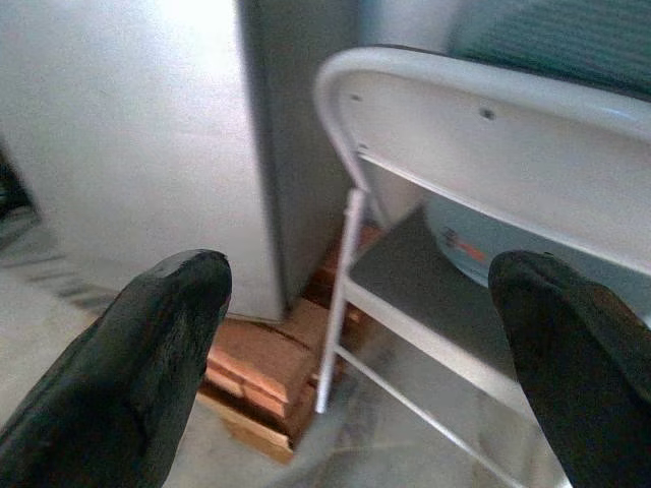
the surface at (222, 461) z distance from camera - 76.7 cm.
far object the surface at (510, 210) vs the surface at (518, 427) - The surface at (518, 427).
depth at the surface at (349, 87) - 41.7 cm.
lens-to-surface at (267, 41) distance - 48.7 cm.
